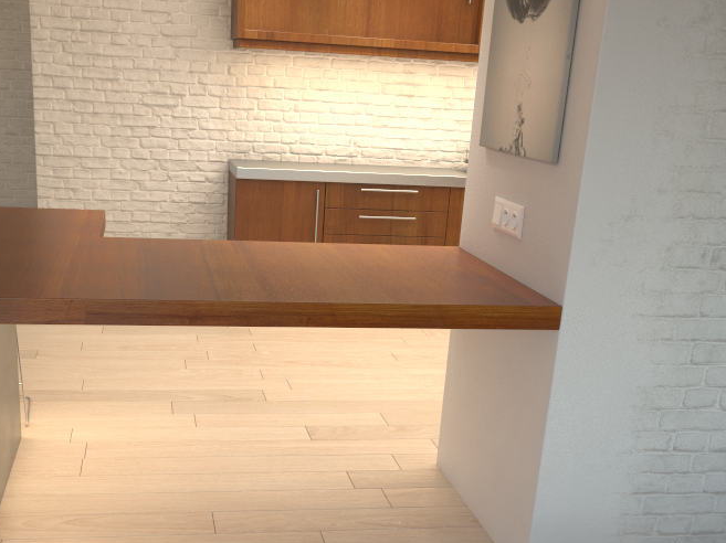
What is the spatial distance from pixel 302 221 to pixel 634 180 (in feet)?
13.0

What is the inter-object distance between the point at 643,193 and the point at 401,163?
4507mm

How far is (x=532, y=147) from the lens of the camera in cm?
311

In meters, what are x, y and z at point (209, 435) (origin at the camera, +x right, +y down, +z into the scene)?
(-0.67, 0.72, 4.14)

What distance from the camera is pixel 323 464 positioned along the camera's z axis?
3.91 meters

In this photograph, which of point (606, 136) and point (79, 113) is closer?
point (606, 136)

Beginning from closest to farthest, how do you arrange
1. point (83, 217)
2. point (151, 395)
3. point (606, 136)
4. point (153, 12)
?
point (606, 136) → point (83, 217) → point (151, 395) → point (153, 12)

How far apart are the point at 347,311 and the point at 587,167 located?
786 millimetres

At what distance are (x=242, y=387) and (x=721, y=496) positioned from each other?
2.46 meters

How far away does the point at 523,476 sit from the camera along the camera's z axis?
3.10 m

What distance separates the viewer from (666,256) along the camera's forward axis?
292 cm

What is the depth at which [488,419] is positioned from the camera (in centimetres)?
343

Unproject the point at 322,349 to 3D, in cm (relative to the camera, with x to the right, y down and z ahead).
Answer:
(-24, 46, 564)

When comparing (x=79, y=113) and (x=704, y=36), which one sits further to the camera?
(x=79, y=113)

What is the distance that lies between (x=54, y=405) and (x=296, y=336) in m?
1.85

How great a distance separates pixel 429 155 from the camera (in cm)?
734

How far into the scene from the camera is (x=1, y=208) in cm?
405

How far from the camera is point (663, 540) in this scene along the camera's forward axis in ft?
10.3

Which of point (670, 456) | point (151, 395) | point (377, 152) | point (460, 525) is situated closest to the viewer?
point (670, 456)

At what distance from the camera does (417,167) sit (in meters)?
7.30

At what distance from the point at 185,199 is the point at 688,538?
15.5ft

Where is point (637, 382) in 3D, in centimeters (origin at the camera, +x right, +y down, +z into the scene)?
(84, 34, 299)

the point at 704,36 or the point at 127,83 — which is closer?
the point at 704,36
